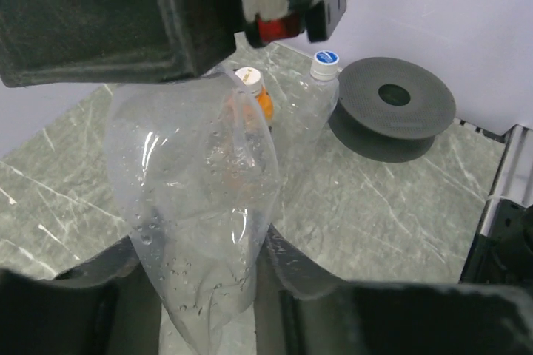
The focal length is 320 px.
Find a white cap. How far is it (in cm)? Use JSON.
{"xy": [325, 66], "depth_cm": 37.2}
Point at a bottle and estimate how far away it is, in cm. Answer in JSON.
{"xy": [300, 121], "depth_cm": 44.2}
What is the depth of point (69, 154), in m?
0.559
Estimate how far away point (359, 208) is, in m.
0.505
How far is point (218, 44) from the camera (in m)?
0.061
